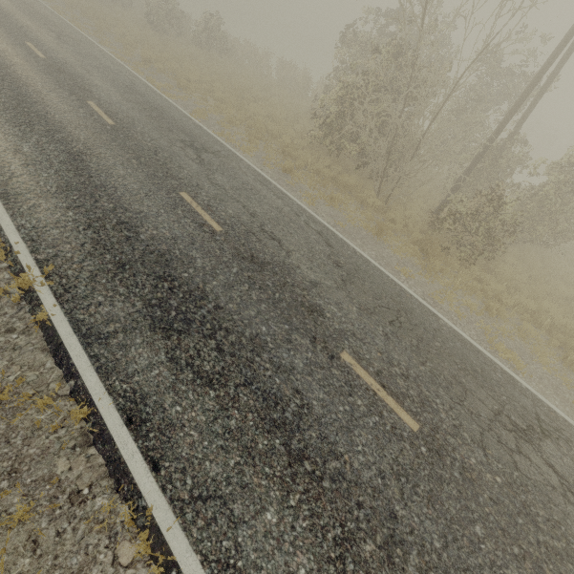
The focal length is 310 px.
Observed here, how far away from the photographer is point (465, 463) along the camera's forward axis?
498 centimetres

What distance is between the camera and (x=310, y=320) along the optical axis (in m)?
6.22

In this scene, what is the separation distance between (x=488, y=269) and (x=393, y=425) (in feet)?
30.8

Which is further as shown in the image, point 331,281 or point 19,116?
point 19,116

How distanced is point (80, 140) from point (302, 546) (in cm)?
1033

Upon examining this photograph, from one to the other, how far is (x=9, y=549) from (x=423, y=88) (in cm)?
1460

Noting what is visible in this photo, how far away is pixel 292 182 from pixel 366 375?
8.21 m

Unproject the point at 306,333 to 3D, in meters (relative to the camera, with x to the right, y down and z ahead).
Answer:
(0.38, 0.90, 5.93)

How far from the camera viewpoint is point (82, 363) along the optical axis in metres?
4.41

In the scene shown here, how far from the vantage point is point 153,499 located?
358cm

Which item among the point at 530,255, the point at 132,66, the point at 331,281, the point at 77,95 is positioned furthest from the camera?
the point at 132,66

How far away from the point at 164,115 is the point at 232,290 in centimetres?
942

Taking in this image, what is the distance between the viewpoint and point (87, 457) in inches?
149

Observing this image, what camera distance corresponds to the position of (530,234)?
1240 cm

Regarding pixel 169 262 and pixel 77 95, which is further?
pixel 77 95

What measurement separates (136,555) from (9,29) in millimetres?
19646

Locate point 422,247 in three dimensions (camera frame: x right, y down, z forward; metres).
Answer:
(4.78, -1.38, 10.65)

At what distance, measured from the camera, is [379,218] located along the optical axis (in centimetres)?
1177

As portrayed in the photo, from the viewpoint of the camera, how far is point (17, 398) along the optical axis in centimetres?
402

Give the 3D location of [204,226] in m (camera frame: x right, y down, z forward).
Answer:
(-1.97, -1.45, 7.36)

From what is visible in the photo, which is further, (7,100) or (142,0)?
(142,0)

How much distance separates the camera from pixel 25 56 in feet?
37.4

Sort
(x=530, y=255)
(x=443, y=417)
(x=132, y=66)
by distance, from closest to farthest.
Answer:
1. (x=443, y=417)
2. (x=530, y=255)
3. (x=132, y=66)
